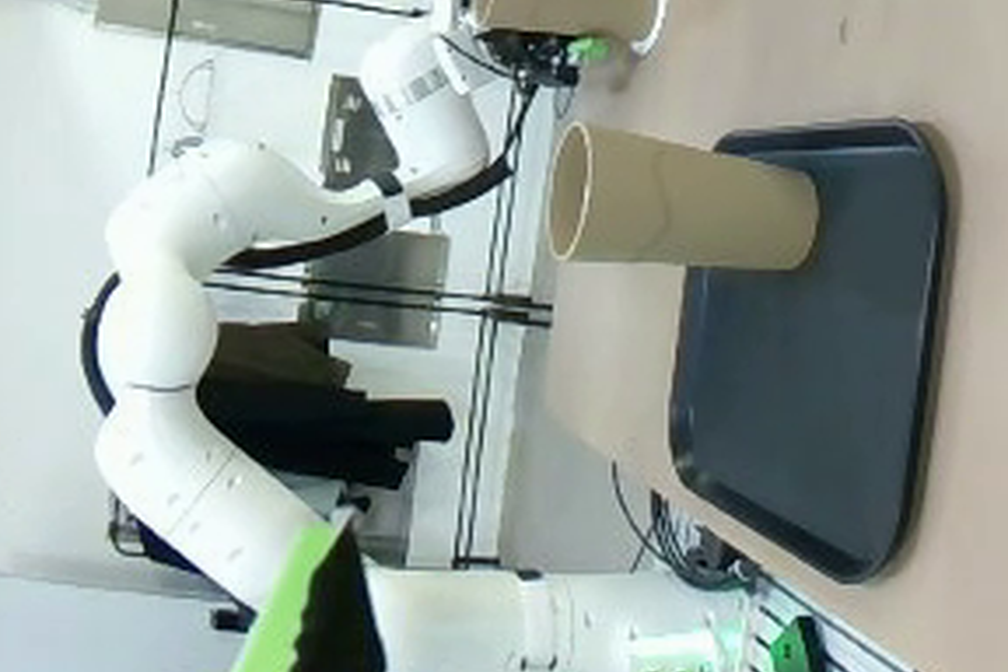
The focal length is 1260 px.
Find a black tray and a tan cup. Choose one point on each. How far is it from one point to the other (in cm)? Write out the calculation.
Black tray: at (803, 369), depth ~ 78.9 cm
Tan cup: at (631, 201), depth ~ 74.1 cm
Gap in the image plane ~ 15.2 cm
Depth gap = 78.9 - 74.1 = 4.8 cm
Total distance = sqrt(gap in the image plane**2 + depth gap**2) = sqrt(15.2**2 + 4.8**2) = 15.9 cm
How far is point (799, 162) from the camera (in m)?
0.831
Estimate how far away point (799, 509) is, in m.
0.767
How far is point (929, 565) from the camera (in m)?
0.629
